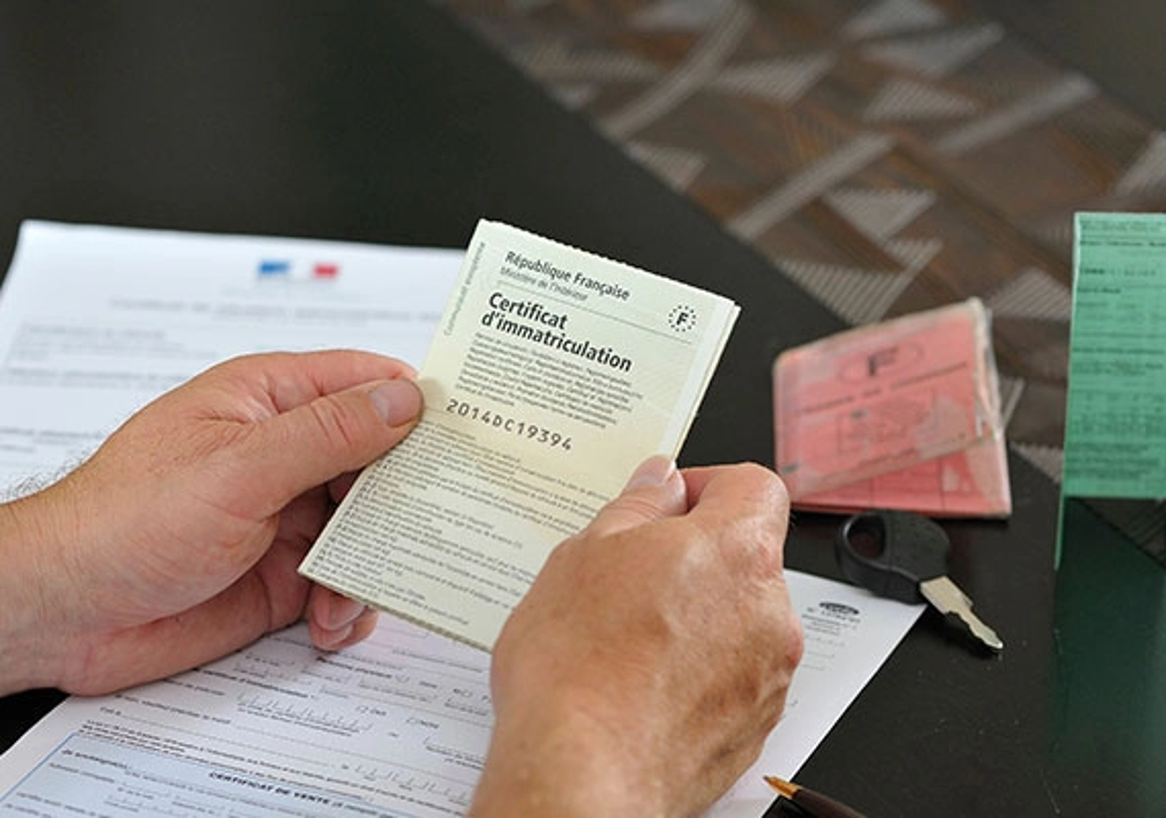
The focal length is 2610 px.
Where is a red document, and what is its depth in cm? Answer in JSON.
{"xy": [894, 418], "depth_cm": 105.7}
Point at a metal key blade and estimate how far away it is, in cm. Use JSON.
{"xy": [960, 610], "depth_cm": 96.9}
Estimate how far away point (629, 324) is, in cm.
92.4
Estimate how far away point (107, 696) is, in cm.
95.2
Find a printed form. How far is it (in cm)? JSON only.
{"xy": [522, 430], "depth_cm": 92.9}
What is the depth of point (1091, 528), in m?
1.020
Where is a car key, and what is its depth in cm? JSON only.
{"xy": [907, 565], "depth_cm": 98.3}
